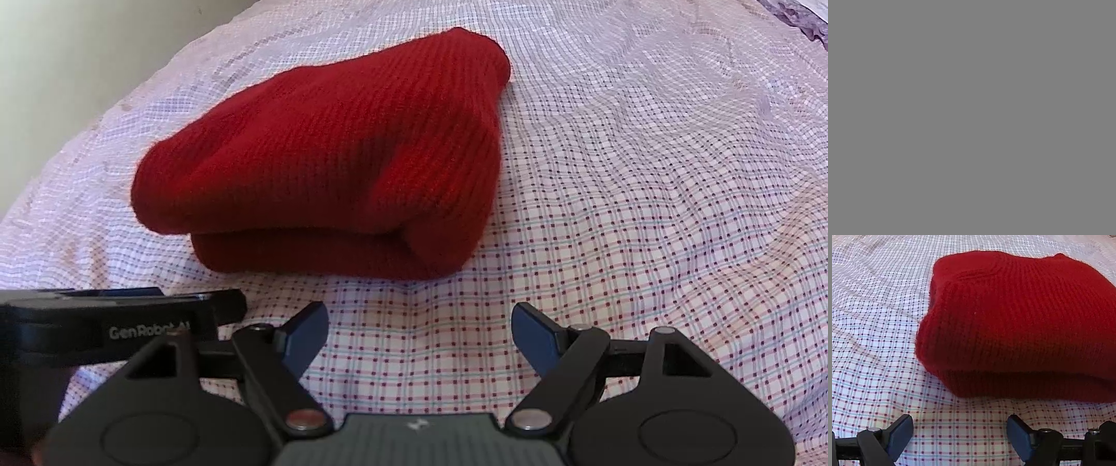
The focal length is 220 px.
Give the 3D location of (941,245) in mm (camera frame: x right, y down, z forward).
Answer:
(-67, -230, 446)

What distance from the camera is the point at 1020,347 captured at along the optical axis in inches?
5.23

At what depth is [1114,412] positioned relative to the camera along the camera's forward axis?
0.184 metres

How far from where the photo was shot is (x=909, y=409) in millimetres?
174

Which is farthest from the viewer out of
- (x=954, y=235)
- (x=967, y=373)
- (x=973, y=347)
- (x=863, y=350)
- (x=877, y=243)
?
(x=954, y=235)

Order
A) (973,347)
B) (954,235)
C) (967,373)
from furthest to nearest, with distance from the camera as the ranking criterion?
1. (954,235)
2. (967,373)
3. (973,347)

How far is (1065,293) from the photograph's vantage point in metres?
0.154

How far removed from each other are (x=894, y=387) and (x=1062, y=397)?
0.146m

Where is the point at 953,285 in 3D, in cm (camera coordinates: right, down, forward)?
(-1.2, -4.0, 13.4)

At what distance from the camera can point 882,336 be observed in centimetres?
22.9

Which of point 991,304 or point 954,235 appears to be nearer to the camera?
point 991,304

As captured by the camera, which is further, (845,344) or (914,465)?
(845,344)

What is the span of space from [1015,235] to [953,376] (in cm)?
52.9

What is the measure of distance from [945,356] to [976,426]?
0.218 ft

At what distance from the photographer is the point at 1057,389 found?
0.565ft

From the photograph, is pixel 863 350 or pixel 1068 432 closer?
pixel 1068 432

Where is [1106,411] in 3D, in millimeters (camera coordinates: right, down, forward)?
(131, 56, 185)

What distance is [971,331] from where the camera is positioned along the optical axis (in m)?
0.131

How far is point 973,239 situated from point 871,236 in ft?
0.911

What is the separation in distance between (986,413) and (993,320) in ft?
0.267

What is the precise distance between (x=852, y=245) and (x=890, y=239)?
97mm

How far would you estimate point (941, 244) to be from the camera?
0.455m

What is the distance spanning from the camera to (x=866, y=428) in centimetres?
15.7
